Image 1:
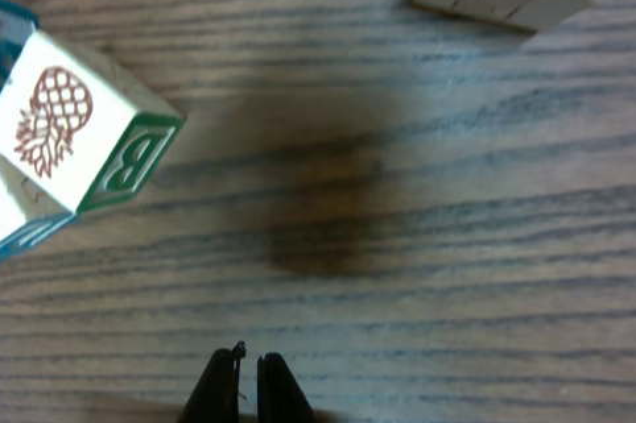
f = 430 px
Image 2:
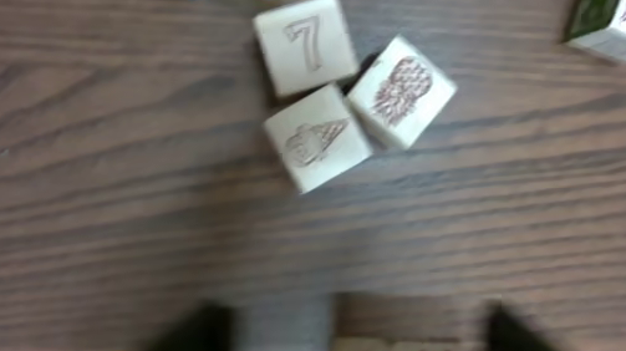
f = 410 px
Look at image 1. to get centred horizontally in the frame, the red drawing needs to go right.
